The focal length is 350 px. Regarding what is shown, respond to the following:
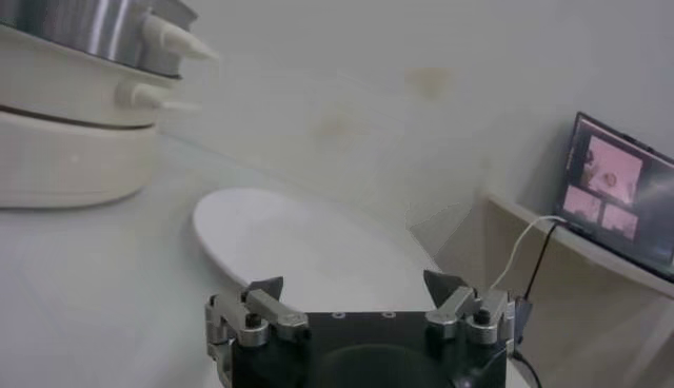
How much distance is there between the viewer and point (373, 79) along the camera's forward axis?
0.737 metres

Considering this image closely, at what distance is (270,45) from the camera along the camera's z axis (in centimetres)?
70.3

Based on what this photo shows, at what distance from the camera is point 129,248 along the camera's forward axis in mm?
325

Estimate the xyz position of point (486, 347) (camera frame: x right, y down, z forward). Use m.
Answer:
(0.062, 0.062, 0.146)

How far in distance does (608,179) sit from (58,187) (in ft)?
3.280

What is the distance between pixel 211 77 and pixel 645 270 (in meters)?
0.836

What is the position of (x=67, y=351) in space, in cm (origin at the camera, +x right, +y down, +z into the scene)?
(-16.5, 9.2, 20.9)

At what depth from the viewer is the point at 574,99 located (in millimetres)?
798

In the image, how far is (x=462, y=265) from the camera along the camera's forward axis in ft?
2.888

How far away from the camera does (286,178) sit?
77.1 centimetres

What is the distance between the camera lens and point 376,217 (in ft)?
2.653

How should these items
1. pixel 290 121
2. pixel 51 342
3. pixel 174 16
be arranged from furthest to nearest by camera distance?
pixel 290 121 > pixel 174 16 > pixel 51 342

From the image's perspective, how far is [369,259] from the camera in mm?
510

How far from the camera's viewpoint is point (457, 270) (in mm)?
883

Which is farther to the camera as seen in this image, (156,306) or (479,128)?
(479,128)

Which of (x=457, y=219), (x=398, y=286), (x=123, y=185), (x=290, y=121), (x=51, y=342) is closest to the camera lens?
(x=51, y=342)

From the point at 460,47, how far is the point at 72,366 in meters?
0.799

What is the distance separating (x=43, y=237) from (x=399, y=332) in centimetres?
31.1

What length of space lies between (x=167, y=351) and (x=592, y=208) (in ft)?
2.875

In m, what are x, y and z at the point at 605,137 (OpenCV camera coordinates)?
(0.619, -0.146, 0.800)

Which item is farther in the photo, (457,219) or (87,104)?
(457,219)

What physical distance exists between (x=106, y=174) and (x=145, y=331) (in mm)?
183

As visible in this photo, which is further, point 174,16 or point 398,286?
point 398,286
